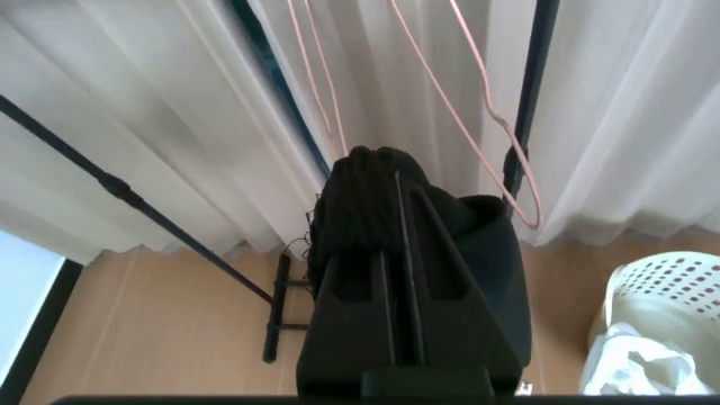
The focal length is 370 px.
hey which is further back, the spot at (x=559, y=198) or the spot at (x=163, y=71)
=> spot at (x=559, y=198)
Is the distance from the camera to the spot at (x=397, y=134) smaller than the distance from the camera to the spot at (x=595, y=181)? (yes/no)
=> yes
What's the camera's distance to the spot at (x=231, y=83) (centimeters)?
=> 75.7
